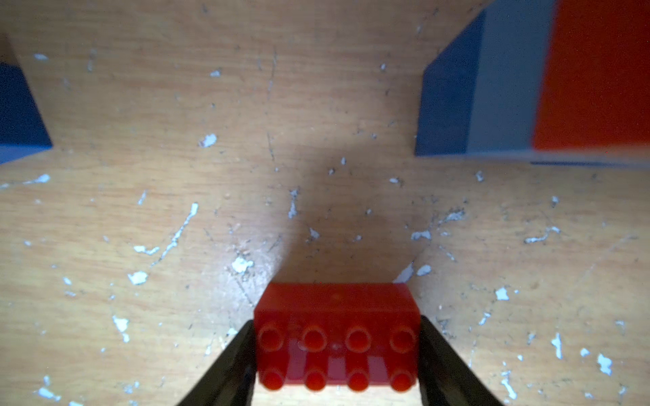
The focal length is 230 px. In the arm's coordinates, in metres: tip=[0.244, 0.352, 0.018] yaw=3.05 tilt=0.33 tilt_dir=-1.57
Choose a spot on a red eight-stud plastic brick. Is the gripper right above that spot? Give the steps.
Red eight-stud plastic brick: at (338, 304)
Where the gripper would land: (330, 331)
Error right in the picture: about 0.004 m
Error up in the picture: about 0.016 m
Picture right, in the arm's axes = (cos(yaw), sin(yaw)) = (cos(3.05), sin(3.05)) = (-0.996, 0.091)
Picture up, in the arm's axes = (-sin(yaw), cos(yaw)) = (-0.091, -0.996)
Move = error right * picture right + error up * picture up = 0.004 * (-0.996, 0.091) + 0.016 * (-0.091, -0.996) = (-0.005, -0.016) m
Goal = tip + move = (0.244, 0.352) + (-0.005, -0.016) = (0.239, 0.336) m
Distance to move = sqrt((-0.005)^2 + (-0.016)^2) = 0.017 m
Lined up (within 0.02 m)? 0.017 < 0.02, so yes
